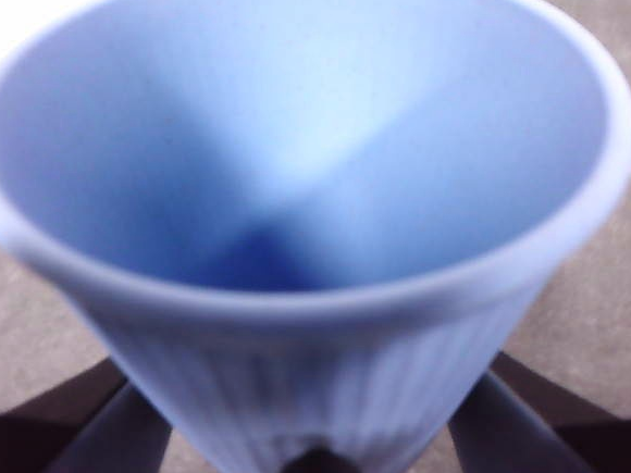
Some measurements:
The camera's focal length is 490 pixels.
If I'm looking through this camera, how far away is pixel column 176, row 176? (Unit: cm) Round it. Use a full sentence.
From where the picture was taken, pixel column 176, row 176 is about 10 cm away.

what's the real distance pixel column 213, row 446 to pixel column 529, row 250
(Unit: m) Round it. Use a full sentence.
The direct distance between pixel column 213, row 446 and pixel column 529, row 250 works out to 0.06 m.

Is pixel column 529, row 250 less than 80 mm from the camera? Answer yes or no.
Yes

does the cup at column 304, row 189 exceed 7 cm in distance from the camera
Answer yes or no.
Yes

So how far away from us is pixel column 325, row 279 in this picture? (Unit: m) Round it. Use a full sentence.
Looking through the camera, pixel column 325, row 279 is about 0.13 m away.

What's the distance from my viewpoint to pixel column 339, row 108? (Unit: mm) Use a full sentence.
The estimated depth of pixel column 339, row 108 from the camera is 103 mm.

